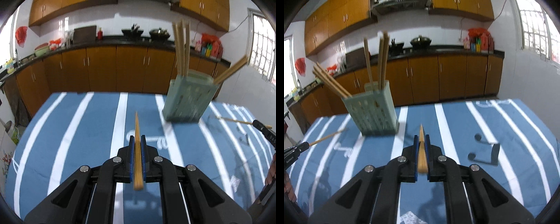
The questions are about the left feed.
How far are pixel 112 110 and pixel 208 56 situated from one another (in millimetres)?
2051

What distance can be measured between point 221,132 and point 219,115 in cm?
11.2

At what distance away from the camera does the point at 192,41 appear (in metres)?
1.49

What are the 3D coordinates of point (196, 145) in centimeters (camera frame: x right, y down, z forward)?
(15.9, 9.1, 24.3)

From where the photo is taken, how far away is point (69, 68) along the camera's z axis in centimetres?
112.7

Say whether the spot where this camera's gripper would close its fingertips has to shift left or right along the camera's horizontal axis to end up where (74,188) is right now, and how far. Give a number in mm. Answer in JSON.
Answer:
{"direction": "left", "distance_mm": 41}

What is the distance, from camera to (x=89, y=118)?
0.930 feet

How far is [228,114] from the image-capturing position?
374 millimetres

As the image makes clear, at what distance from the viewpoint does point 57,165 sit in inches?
6.34

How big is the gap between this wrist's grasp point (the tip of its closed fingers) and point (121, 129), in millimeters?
144

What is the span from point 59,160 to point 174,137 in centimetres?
28.9

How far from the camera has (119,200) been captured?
13.7 cm

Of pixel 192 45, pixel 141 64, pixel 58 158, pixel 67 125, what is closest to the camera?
pixel 58 158

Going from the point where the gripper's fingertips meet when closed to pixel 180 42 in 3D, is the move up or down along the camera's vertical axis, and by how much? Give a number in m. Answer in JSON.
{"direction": "up", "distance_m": 0.154}

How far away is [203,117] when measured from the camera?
33.5 centimetres

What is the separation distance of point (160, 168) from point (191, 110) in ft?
0.84

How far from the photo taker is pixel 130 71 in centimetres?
130.4

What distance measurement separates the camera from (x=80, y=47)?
0.99m

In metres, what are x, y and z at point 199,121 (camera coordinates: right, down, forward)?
(0.207, 0.034, 0.316)

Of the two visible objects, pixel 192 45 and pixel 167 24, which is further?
pixel 192 45

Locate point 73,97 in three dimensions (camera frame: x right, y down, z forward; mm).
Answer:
(-248, -56, 354)

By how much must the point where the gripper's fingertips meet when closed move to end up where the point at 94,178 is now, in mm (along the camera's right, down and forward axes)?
(-30, 12, -71)

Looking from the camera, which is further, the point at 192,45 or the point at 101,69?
the point at 192,45

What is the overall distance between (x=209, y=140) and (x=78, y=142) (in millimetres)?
356

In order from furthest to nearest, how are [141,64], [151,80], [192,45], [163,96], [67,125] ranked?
[192,45], [151,80], [141,64], [163,96], [67,125]

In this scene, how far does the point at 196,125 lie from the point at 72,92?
162.4 cm
